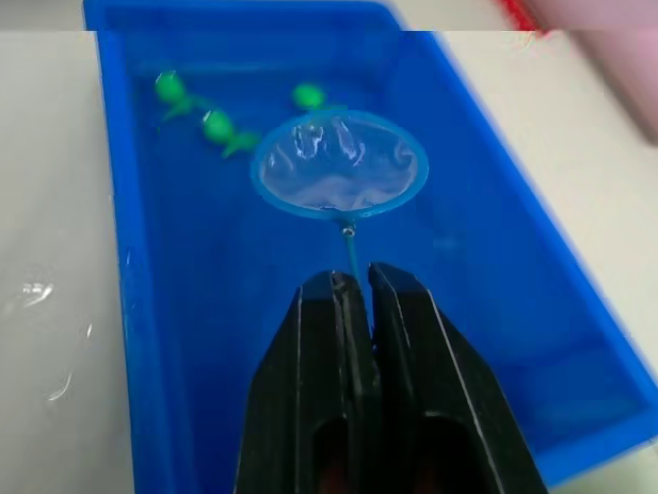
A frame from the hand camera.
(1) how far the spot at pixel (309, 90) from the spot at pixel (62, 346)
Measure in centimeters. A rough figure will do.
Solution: Just about 22 centimeters.
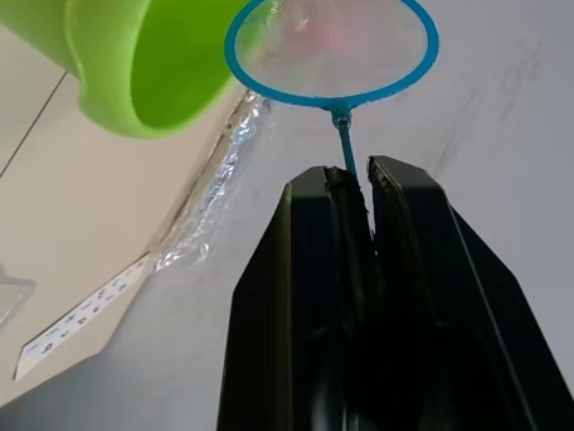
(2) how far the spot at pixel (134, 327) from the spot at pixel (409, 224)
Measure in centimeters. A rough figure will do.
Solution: Just about 72 centimeters.
